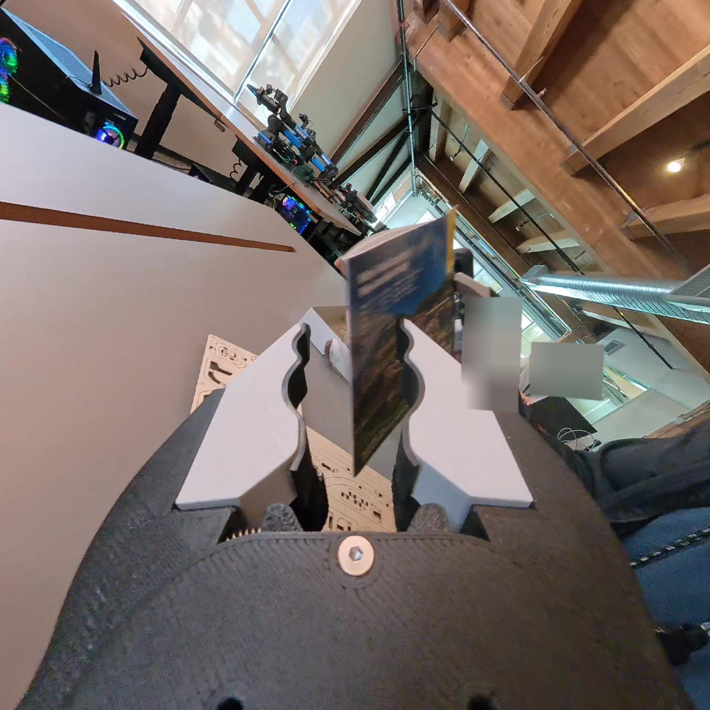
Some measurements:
Q: farther from camera: pixel x=292, y=82 than pixel x=148, y=41?
A: yes
Q: From the camera's point of view, is pixel x=56, y=706 or pixel x=292, y=105 farther away?
A: pixel x=292, y=105
Q: Pixel x=605, y=222 and pixel x=292, y=105: distance (m)?
A: 4.45 m
